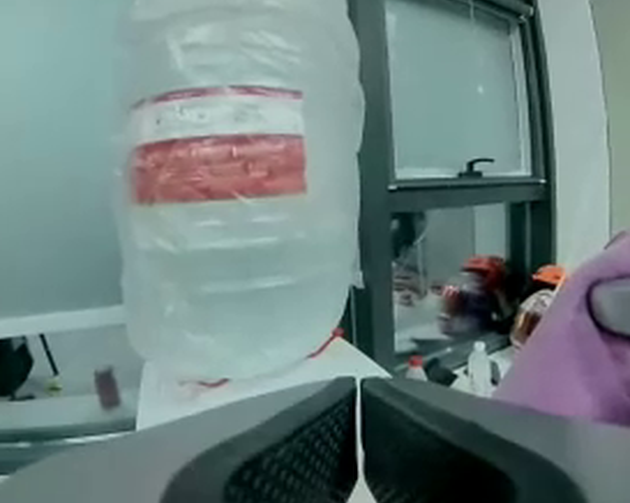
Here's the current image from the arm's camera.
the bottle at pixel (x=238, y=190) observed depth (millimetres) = 286
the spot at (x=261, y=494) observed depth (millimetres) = 72
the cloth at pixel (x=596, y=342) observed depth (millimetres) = 144
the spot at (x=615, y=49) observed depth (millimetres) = 892
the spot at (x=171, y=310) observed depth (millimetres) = 302
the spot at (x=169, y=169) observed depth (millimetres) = 282
